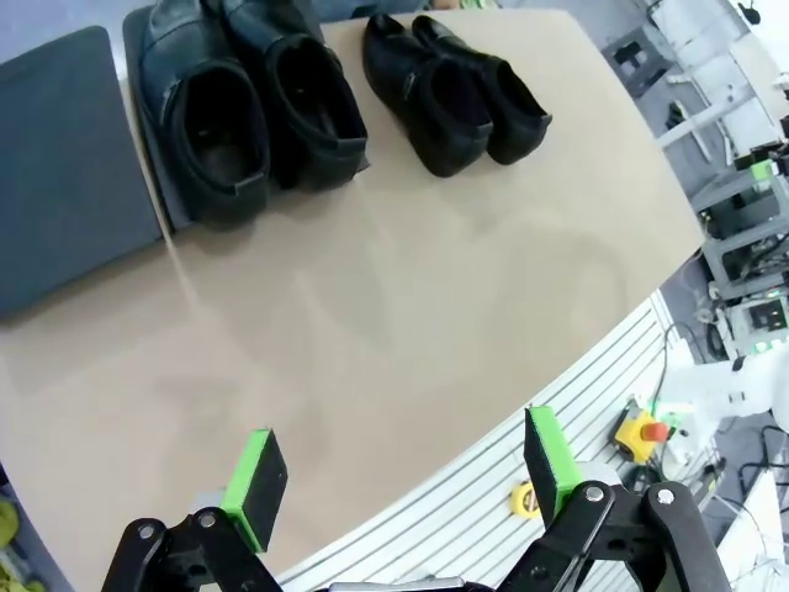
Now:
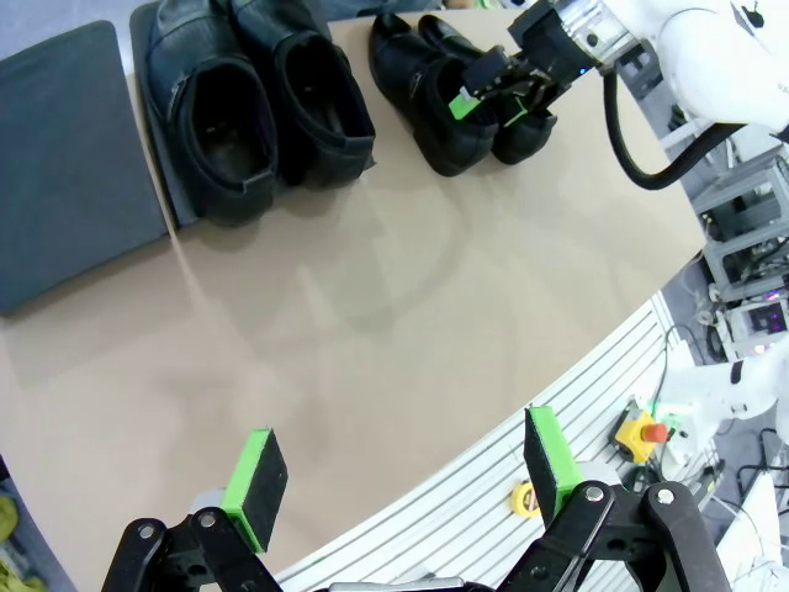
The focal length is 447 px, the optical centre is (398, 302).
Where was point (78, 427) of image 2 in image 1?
[75, 432]
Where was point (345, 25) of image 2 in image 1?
[339, 27]
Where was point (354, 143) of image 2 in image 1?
[346, 145]
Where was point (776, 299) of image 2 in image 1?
[776, 296]
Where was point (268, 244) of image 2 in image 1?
[263, 247]
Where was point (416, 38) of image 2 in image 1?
[410, 39]
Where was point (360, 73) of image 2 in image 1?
[354, 75]
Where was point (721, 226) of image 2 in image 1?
[720, 223]
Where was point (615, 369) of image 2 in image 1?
[615, 368]
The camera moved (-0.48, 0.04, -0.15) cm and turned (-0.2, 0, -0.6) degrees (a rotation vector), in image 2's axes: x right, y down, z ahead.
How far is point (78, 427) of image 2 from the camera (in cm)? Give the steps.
Match in image 1: (75, 432)
Lens distortion: too large to triangulate
Depth ≈ 35.3 cm
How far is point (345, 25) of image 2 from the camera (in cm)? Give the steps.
Match in image 1: (339, 27)
Lens distortion: too large to triangulate
Depth ≈ 56.4 cm
